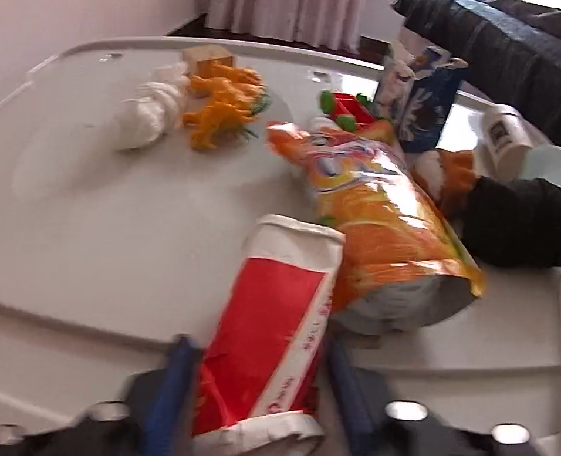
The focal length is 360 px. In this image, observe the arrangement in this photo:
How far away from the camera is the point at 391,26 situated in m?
1.754

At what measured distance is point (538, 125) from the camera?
41.9 cm

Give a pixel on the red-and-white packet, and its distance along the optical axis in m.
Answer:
(268, 344), 0.095 m

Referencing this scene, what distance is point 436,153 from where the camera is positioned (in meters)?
0.216

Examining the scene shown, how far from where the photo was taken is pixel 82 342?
114 mm

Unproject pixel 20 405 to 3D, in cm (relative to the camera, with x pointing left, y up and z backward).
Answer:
(8.6, -5.8, -8.7)

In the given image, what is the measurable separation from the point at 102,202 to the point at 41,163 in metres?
0.066

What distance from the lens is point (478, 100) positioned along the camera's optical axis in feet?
1.329

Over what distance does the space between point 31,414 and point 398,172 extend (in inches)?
7.05

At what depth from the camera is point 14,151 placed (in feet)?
0.634

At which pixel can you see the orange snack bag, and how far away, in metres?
[392,225], 0.130 metres

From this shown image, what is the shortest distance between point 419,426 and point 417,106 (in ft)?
0.749

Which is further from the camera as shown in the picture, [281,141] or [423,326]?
[281,141]

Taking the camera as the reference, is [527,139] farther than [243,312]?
Yes

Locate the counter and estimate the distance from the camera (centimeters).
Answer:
(33, 225), 15.0 centimeters

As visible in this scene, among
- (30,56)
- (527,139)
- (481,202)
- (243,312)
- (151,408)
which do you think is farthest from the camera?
(30,56)

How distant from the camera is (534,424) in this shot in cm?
11.1

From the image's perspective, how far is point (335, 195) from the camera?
0.150 meters

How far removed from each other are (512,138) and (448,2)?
2.426 ft

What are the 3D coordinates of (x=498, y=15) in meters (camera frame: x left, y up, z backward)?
(-0.461, 0.455, -0.561)
